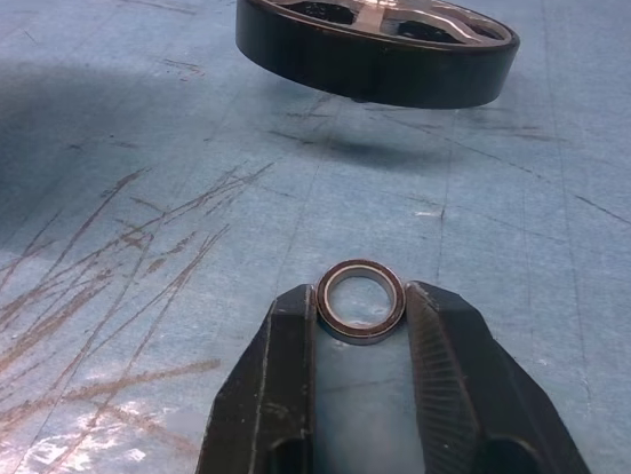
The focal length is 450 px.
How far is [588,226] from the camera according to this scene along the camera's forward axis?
123 mm

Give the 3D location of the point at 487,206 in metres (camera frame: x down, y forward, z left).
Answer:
(-0.008, 0.127, -0.048)

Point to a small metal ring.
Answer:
(359, 301)

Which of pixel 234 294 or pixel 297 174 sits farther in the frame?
pixel 297 174

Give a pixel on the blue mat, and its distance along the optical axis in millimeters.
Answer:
[86,203], 128 millimeters

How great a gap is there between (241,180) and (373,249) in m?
0.044

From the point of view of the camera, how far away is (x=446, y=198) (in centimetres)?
12.9

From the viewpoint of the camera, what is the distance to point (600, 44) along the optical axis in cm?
18.2

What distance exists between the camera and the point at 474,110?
15.4 centimetres

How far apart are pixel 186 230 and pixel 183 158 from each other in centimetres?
3.0

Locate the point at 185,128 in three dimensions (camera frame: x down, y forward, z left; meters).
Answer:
(-0.035, 0.148, 0.042)

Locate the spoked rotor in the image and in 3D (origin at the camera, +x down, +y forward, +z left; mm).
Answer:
(376,37), at (-49, 113, -15)

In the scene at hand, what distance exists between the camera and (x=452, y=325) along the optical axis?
3.03 inches

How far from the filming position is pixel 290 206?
12.7 centimetres

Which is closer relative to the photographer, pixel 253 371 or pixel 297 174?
pixel 253 371

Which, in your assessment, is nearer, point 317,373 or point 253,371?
point 253,371

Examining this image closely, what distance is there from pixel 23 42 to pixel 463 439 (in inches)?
8.57

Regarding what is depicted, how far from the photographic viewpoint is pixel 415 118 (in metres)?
0.151

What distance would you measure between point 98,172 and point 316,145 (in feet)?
0.219

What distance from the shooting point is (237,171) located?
135 millimetres
